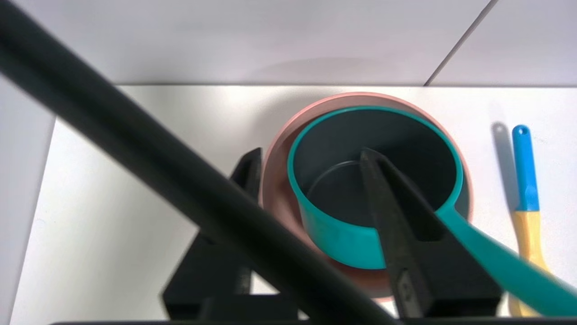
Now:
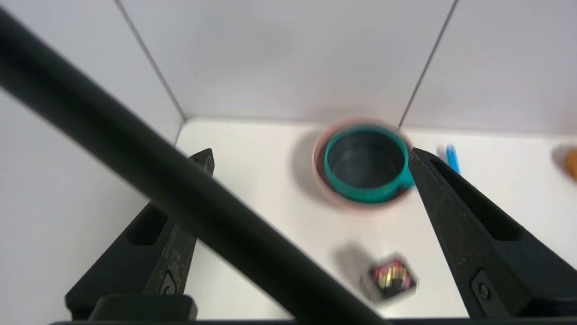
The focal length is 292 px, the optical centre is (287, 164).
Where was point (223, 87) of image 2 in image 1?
[94, 37]
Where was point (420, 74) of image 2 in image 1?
out of view
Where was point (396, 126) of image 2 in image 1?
[417, 89]
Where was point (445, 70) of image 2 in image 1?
out of view
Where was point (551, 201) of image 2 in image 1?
out of view
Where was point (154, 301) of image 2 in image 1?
on the gripper
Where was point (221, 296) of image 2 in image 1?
out of view
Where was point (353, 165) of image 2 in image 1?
[343, 169]
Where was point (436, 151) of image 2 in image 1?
[488, 132]
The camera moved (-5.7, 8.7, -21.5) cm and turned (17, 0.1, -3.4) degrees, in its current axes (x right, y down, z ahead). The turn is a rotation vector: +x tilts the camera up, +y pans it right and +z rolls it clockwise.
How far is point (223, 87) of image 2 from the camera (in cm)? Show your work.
In image 1: (94, 37)
Lens distortion: small
With the camera's turn undone = (94, 37) rotated by (-17, -0.1, 3.4) degrees = (114, 121)
Shift in x = 114 - 223 = -109 px
Pixels from centre = 114 - 287 = -173 px
Depth = (focal length * move right - pixels from centre * move ahead) / shift = (292 * (-5.7) - (-173) * (-21.5)) / (-109) = (-1664.4 - 3719.5) / (-109) = -5383.9 / (-109) = 49.4 cm
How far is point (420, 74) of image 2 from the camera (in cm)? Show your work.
In image 1: out of view, so can't triangulate
Depth ≈ 42.4 cm
